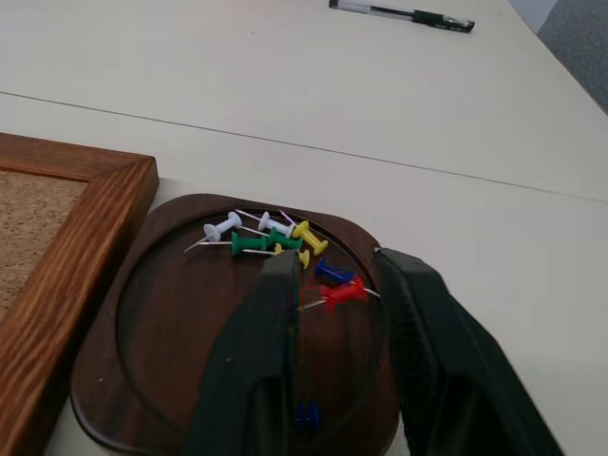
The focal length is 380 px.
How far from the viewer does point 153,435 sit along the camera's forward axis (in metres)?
0.096

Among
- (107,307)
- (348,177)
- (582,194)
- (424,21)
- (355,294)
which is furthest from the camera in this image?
(424,21)

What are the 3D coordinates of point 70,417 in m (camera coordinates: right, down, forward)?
(-0.064, 0.053, 0.104)

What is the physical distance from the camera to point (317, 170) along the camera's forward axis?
19.5cm

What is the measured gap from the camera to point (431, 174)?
21.0 cm

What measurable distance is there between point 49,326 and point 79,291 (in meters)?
0.013

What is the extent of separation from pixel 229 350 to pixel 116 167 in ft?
0.381

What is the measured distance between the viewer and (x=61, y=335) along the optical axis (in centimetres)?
10.4

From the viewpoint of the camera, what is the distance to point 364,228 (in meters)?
0.173

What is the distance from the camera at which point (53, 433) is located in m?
0.101

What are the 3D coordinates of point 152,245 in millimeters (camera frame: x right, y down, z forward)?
(-52, 6, 134)

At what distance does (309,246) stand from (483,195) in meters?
0.115

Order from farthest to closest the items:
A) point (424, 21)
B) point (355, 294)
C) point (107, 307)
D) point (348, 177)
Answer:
point (424, 21)
point (348, 177)
point (355, 294)
point (107, 307)

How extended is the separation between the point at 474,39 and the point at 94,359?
16.73 inches

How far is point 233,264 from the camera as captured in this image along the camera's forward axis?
0.459 feet

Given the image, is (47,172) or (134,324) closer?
(134,324)

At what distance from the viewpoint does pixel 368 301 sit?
0.451 feet

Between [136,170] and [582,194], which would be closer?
[136,170]

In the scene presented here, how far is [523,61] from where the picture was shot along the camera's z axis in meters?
0.360

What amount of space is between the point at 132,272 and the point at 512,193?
20.2cm

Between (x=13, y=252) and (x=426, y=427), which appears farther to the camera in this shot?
(x=13, y=252)

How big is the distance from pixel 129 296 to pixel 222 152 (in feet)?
0.312

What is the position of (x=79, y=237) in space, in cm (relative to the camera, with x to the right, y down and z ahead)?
(-7.5, 0.3, 12.7)
